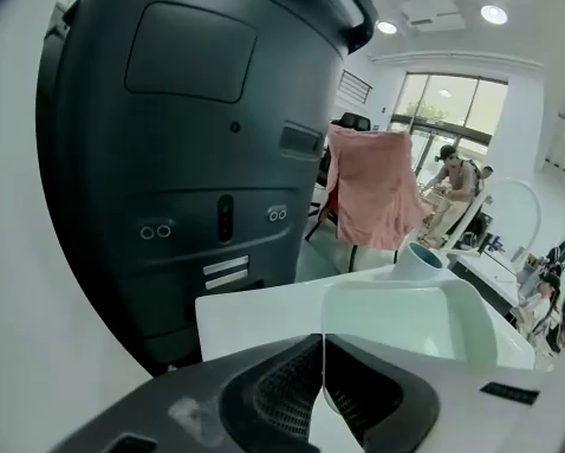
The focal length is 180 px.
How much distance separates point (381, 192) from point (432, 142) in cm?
490.2

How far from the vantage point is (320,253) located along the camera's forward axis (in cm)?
139.4

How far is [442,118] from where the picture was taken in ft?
10.485

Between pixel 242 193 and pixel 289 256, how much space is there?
0.246 metres

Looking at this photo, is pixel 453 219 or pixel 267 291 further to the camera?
pixel 453 219

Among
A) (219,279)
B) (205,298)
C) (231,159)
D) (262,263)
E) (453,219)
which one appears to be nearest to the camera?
(205,298)

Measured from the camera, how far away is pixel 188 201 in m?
0.272

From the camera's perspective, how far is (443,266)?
8.79 inches

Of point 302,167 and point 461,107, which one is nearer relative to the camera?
point 302,167

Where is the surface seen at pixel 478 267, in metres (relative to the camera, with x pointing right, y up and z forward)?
(1.009, -0.190, 0.577)

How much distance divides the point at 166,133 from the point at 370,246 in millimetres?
930

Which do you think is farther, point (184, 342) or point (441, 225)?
point (441, 225)

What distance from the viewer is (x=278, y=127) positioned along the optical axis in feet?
0.982

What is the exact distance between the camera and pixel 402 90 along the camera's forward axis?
4.060 m

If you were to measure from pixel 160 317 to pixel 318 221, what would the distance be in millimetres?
1057

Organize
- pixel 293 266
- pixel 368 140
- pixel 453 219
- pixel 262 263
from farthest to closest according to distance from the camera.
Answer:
pixel 453 219 → pixel 368 140 → pixel 293 266 → pixel 262 263

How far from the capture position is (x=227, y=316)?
204 millimetres

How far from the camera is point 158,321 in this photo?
32.4 centimetres

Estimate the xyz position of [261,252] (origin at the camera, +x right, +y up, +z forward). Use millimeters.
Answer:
(-49, -60, 420)

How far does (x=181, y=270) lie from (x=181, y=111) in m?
0.253

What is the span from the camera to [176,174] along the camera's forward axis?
9.64 inches

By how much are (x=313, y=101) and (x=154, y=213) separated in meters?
0.339

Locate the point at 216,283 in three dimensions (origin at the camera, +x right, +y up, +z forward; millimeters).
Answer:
(-145, -119, 374)
